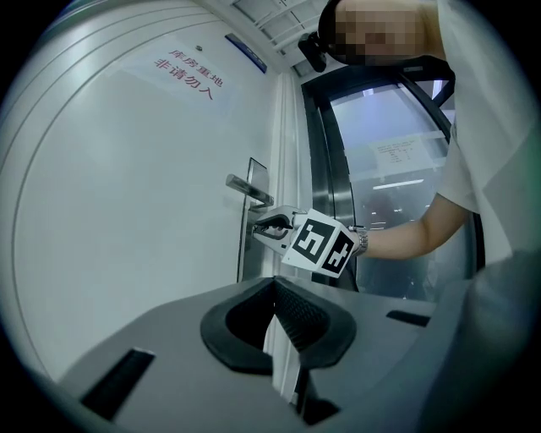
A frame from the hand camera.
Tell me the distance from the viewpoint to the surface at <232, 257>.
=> about 10.5 inches
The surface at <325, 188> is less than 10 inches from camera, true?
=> no
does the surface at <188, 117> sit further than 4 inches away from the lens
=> yes
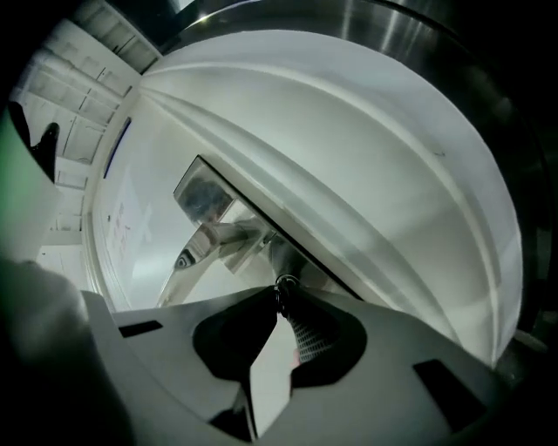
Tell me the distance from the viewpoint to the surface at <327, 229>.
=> about 3.7 inches
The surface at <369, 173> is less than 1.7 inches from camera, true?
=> no
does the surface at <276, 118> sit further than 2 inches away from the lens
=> yes
